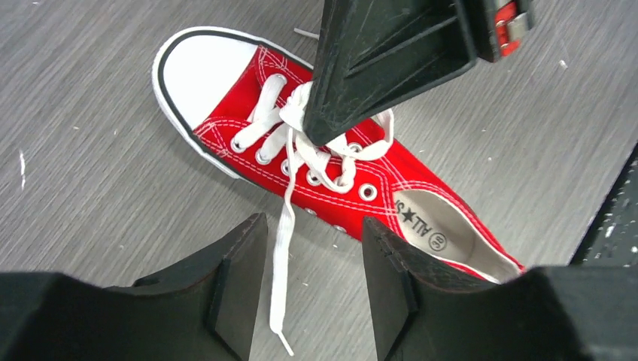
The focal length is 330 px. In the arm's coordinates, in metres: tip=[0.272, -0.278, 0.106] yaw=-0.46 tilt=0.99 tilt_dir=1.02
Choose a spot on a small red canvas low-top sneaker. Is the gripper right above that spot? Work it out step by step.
Small red canvas low-top sneaker: at (231, 83)
Spot straight below the gripper: (297, 219)
Error right in the image ≈ -0.043 m
Error up in the image ≈ 0.080 m
Image right, in the arm's axes = (cos(yaw), sin(yaw)) = (cos(-0.46), sin(-0.46)) = (0.896, -0.444)
Image up, in the arm's axes = (-sin(yaw), cos(yaw)) = (0.444, 0.896)
Move = error right × image right + error up × image up = -0.043 × (0.896, -0.444) + 0.080 × (0.444, 0.896) = (-0.003, 0.091) m
Goal = tip + move = (0.272, -0.278) + (-0.003, 0.091) = (0.269, -0.187) m
Length of the move = √((-0.003)² + 0.091²) = 0.091 m
Lined up (within 0.02 m)? 0.091 ≥ 0.02, so no
